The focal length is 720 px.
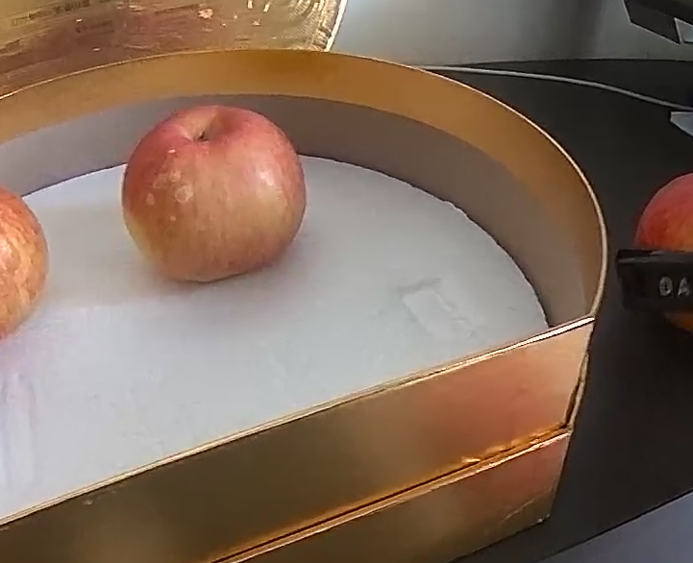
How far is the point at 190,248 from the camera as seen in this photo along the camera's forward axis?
11.40 inches

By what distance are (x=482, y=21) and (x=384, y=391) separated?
54.5 cm

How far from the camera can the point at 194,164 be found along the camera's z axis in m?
0.282

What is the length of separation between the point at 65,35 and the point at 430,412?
35.6cm

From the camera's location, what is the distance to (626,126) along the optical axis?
0.530 meters

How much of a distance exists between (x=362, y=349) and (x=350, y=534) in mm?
107

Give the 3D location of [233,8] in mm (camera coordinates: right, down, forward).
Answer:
(-73, -179, 432)

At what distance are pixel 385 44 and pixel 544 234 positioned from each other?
0.363m

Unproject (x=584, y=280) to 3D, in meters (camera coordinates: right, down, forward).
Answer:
(0.083, -0.003, 0.242)

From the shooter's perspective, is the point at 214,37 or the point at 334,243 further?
the point at 214,37

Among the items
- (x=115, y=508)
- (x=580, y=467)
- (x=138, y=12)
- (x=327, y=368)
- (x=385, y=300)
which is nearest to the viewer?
(x=115, y=508)

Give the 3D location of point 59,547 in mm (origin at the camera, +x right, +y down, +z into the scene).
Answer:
(-66, 56, 143)

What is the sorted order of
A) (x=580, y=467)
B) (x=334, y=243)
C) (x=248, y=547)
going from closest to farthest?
(x=248, y=547) < (x=580, y=467) < (x=334, y=243)

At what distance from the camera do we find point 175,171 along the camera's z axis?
0.281m

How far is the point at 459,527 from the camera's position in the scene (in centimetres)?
20.5

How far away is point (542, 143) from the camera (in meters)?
0.291

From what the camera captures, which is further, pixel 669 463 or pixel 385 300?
pixel 385 300

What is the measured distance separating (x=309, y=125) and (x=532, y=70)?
0.316m

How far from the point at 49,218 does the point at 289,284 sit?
161 mm

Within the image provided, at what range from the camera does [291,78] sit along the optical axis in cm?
40.1

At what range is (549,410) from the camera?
197 mm

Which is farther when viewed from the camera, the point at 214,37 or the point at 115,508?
the point at 214,37

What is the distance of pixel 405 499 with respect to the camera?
7.33 inches
